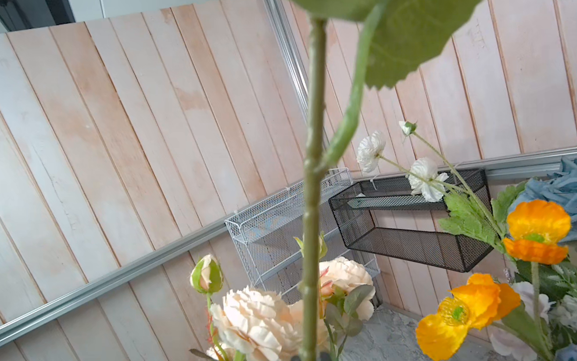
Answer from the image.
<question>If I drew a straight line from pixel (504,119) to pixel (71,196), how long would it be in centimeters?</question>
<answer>85.5</answer>
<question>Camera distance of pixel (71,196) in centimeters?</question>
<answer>66.7</answer>
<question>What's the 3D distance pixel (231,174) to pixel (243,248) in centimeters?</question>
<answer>18.6</answer>
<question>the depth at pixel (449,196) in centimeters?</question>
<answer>41.2</answer>
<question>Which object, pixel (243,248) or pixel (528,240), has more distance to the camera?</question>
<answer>pixel (243,248)</answer>
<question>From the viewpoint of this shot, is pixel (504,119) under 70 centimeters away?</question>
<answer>Yes</answer>
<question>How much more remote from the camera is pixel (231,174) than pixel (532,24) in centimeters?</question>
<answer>39.5</answer>
